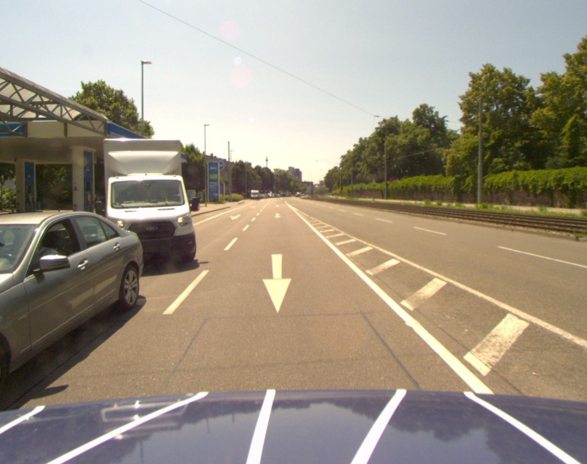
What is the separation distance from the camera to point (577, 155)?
1202 inches

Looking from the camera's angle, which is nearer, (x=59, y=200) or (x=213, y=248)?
(x=213, y=248)

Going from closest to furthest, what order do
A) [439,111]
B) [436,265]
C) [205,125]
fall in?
1. [436,265]
2. [205,125]
3. [439,111]

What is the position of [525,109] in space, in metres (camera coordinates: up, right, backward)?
(13.21, 24.80, -41.85)

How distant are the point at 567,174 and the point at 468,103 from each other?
61.6ft

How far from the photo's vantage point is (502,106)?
42812 mm

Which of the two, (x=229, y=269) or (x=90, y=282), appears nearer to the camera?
(x=90, y=282)

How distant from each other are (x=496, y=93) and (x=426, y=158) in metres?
24.5

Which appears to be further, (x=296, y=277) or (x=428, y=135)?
(x=428, y=135)

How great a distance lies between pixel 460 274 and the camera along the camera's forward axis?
7837 mm

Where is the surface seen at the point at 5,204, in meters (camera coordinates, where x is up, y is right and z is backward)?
(3.29, -34.86, -44.43)

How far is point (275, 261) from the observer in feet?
31.4

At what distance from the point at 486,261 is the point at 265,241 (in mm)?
6925

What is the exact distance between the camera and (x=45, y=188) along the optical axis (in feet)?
166

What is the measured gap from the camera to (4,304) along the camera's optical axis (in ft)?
10.0

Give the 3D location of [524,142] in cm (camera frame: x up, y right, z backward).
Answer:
(875, 2234, -3821)

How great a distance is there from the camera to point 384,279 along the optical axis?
7504 mm

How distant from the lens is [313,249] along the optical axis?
11.5m

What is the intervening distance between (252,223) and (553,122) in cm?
3152

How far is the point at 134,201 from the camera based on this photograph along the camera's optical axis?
10.8m

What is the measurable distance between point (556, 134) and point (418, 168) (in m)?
32.1

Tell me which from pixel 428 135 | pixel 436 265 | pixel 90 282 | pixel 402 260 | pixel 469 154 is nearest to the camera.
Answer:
pixel 90 282

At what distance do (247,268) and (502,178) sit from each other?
114ft
